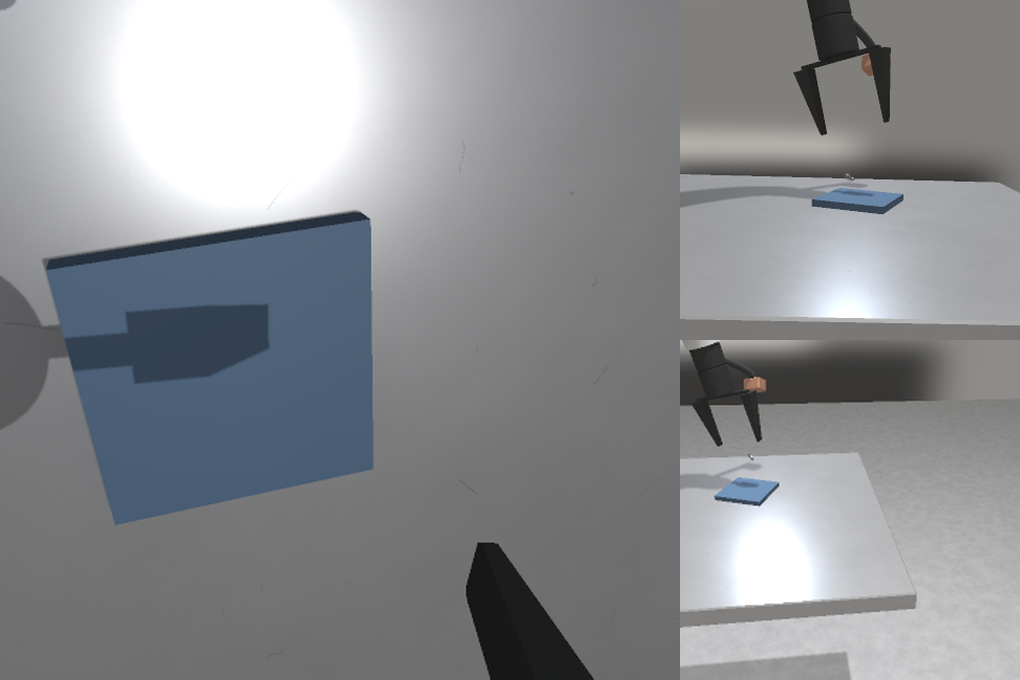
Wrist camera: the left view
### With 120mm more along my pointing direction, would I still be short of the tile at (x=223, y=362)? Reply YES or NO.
NO

